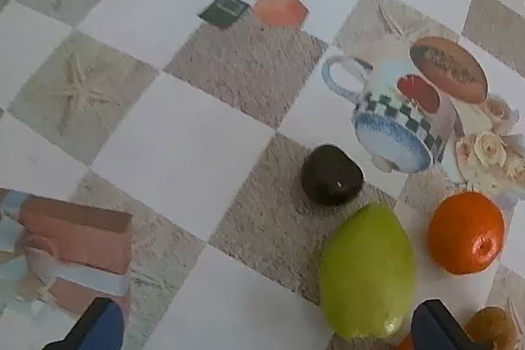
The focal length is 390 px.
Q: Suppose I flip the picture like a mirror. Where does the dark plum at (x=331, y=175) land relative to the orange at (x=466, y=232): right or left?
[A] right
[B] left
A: A
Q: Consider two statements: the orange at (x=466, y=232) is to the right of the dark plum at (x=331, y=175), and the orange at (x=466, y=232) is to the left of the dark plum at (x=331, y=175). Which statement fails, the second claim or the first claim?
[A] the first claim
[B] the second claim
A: B
